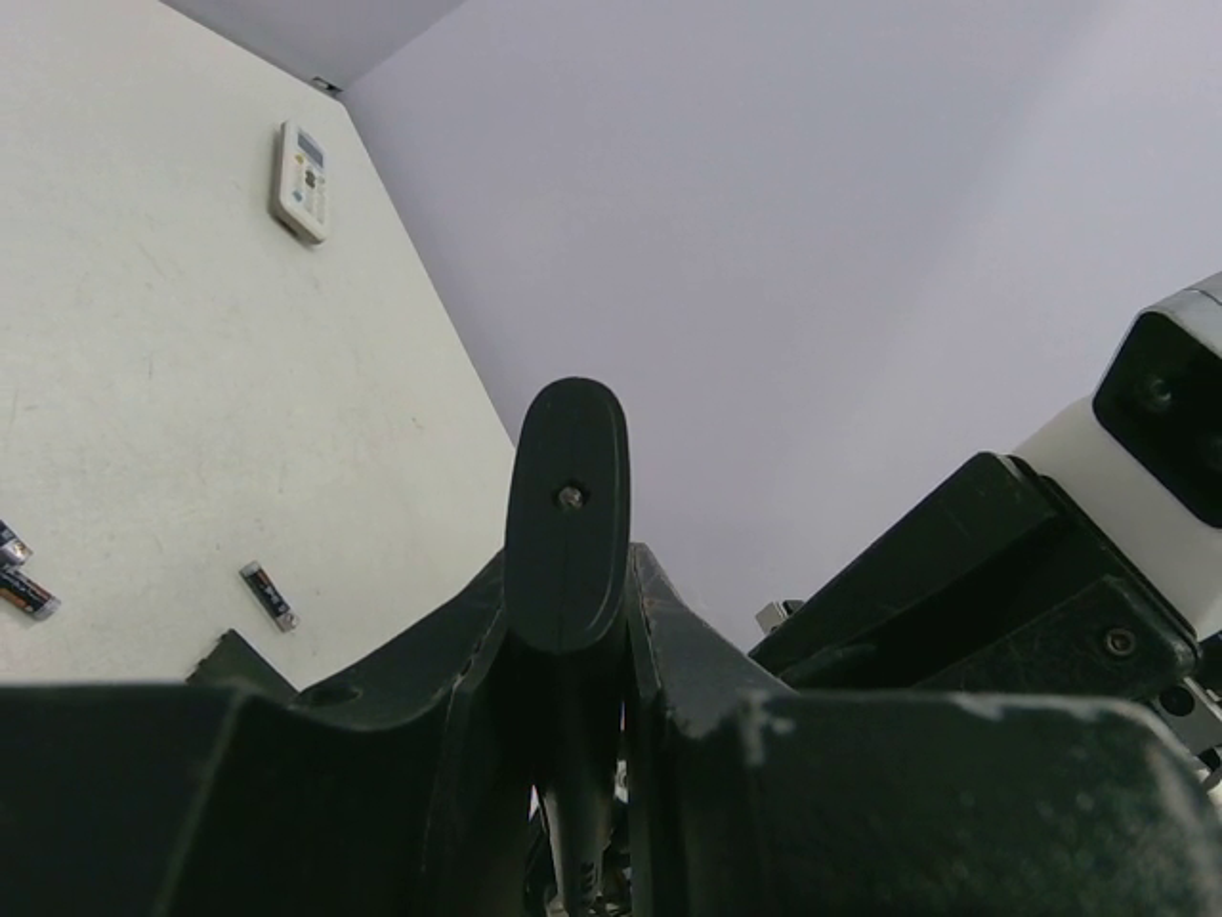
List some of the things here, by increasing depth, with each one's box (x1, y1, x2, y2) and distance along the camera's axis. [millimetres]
1. black battery: [239, 562, 298, 630]; 414 mm
2. white remote control: [273, 120, 330, 243]; 616 mm

